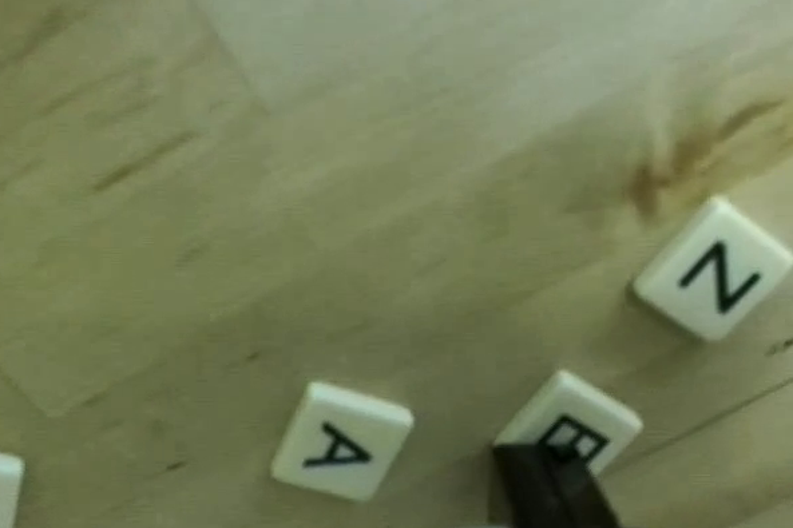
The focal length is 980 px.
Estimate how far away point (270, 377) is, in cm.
15.8
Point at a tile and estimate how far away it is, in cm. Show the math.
Pixel: (705, 282)
Edges: (672, 319), (759, 226)
Size in pixels = √((759 - 672)² + (319 - 226)²) = 127 px
Real size ≈ 1.9 cm
Depth = focal length × real size / size in pixels = 980 × 1.9 / 127 = 14.7 cm
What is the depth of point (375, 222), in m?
0.145
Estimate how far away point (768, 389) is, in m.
0.173
